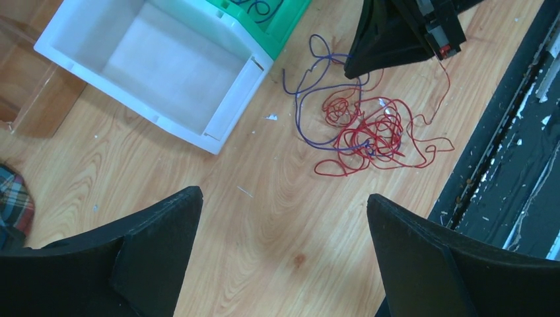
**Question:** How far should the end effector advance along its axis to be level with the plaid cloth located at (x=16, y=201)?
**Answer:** 80 millimeters

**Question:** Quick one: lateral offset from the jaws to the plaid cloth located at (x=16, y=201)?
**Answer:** left 300 millimeters

